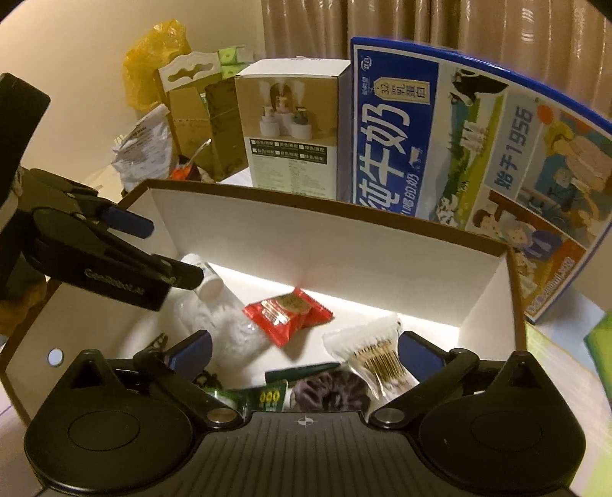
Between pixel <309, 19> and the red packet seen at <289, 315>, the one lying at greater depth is pixel <309, 19>.
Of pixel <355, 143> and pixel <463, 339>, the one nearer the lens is pixel <463, 339>.
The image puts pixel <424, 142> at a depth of 23.2 cm.
